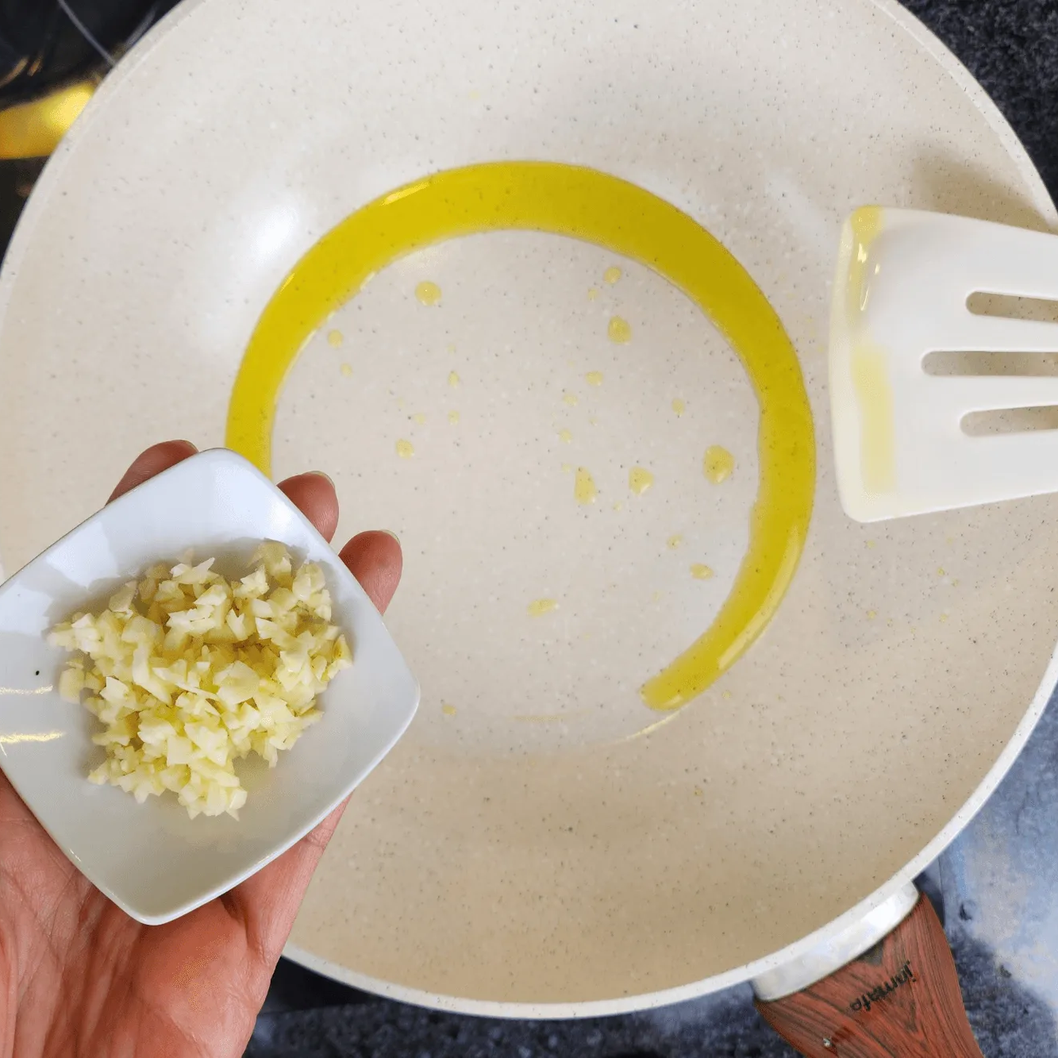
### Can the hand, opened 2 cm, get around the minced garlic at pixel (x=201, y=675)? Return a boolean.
False

